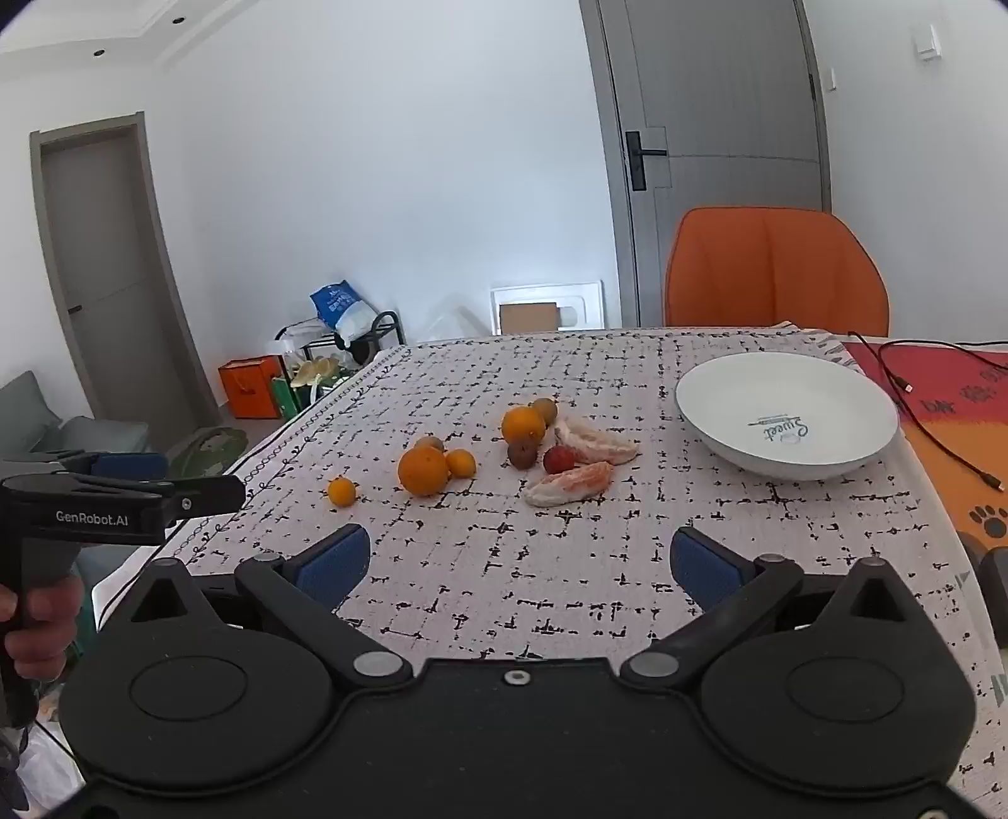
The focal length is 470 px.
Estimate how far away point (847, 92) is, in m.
0.996
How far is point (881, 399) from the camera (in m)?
0.330
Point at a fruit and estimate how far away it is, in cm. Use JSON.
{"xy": [425, 473], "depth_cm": 37.1}
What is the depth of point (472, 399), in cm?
53.0
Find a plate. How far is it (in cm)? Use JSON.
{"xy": [789, 416], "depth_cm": 39.1}
